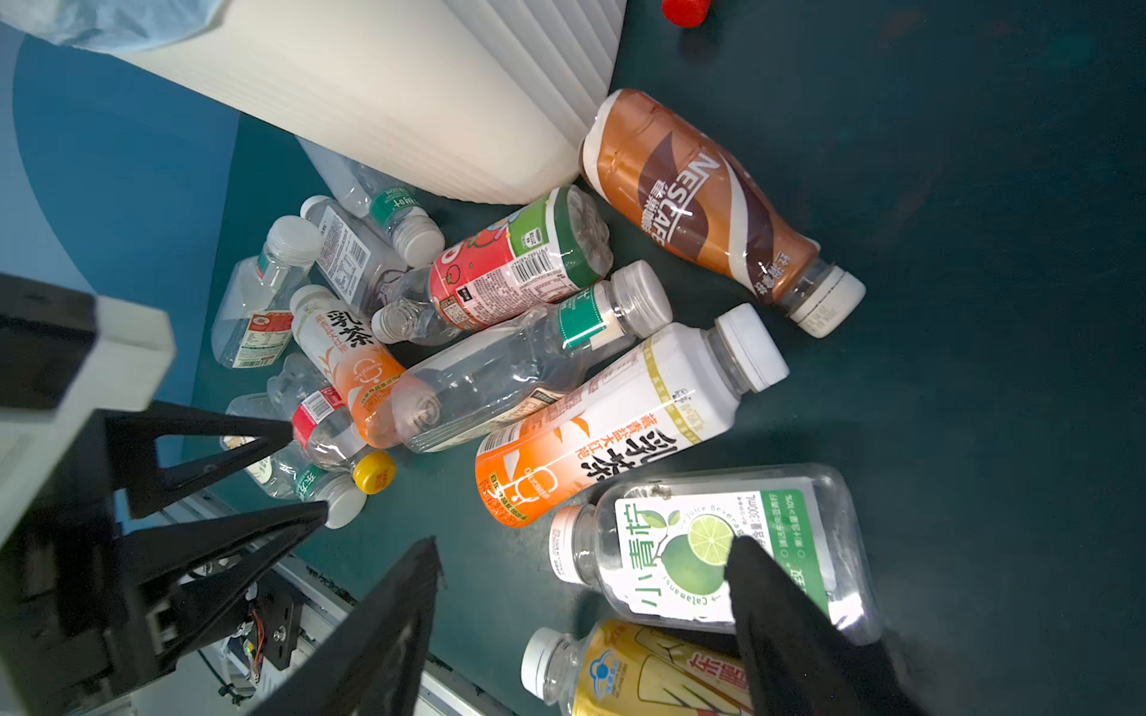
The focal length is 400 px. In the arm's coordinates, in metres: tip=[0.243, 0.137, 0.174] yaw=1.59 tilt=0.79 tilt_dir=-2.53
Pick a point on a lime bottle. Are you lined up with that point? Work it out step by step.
Lime bottle: at (646, 545)
Where the gripper would land if lowered vertically: (704, 466)
Error right in the picture: about -0.026 m
Error up in the picture: about -0.036 m
Picture right, in the arm's axes = (cos(yaw), sin(yaw)) = (cos(1.59), sin(1.59)) = (-0.019, 1.000)
Picture up, in the arm's axes = (-sin(yaw), cos(yaw)) = (-1.000, -0.019)
Move = error right * picture right + error up * picture up = -0.026 * (-0.019, 1.000) + (-0.036) * (-1.000, -0.019) = (0.036, -0.025) m
New position = tip + move = (0.243, 0.137) + (0.036, -0.025) = (0.279, 0.112) m
Length of the move = sqrt(0.036^2 + (-0.025)^2) = 0.044 m
Lined up (within 0.02 m)? 0.044 >= 0.02, so no
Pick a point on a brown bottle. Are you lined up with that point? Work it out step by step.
Brown bottle: at (662, 172)
Where the gripper would land if lowered vertically: (704, 466)
Error right in the picture: about -0.004 m
Error up in the picture: about 0.143 m
Picture right, in the arm's axes = (cos(yaw), sin(yaw)) = (cos(1.59), sin(1.59)) = (-0.019, 1.000)
Picture up, in the arm's axes = (-sin(yaw), cos(yaw)) = (-1.000, -0.019)
Move = error right * picture right + error up * picture up = -0.004 * (-0.019, 1.000) + 0.143 * (-1.000, -0.019) = (-0.143, -0.007) m
New position = tip + move = (0.243, 0.137) + (-0.143, -0.007) = (0.100, 0.130) m
Length of the move = sqrt((-0.143)^2 + (-0.007)^2) = 0.143 m
Lined up (within 0.02 m)? 0.143 >= 0.02, so no
